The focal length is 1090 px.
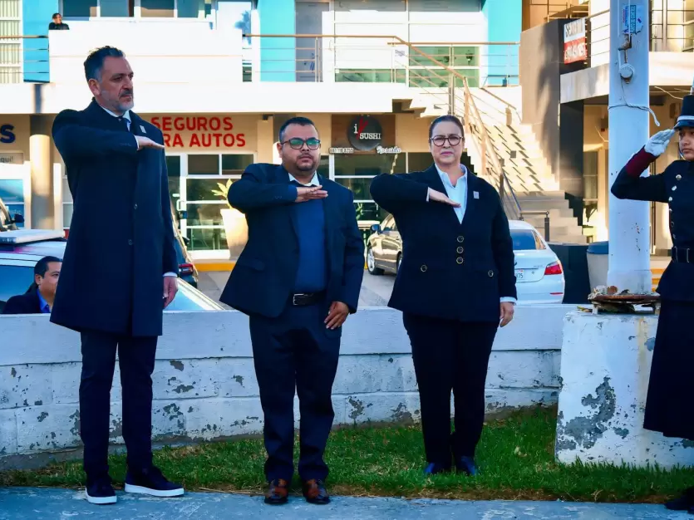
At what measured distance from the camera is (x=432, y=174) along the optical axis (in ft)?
19.6

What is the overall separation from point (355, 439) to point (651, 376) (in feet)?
6.11

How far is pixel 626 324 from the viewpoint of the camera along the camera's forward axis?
19.5 feet

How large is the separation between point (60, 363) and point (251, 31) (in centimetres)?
2426

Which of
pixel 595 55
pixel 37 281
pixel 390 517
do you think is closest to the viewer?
pixel 390 517

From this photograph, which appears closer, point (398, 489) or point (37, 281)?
point (398, 489)

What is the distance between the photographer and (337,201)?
5.61m

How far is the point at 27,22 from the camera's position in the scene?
28711 mm

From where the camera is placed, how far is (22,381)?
6028 millimetres

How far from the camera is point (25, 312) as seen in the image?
6.85m

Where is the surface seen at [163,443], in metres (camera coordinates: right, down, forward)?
(-1.08, 1.08, 6.40)

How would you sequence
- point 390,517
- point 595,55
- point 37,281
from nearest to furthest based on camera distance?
point 390,517 → point 37,281 → point 595,55

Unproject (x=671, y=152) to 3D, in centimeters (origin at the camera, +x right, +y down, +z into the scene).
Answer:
(805, -267, 2701)

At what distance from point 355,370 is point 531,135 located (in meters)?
21.3

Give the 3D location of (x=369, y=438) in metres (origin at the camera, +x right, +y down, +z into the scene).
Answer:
(0.14, 1.08, 6.58)

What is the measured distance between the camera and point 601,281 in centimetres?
1492

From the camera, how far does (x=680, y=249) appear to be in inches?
214

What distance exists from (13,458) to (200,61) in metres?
21.9

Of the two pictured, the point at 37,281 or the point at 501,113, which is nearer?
the point at 37,281

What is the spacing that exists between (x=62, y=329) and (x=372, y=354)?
186 cm

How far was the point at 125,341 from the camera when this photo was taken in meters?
5.41

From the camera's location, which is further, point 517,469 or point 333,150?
point 333,150

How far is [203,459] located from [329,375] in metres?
1.08
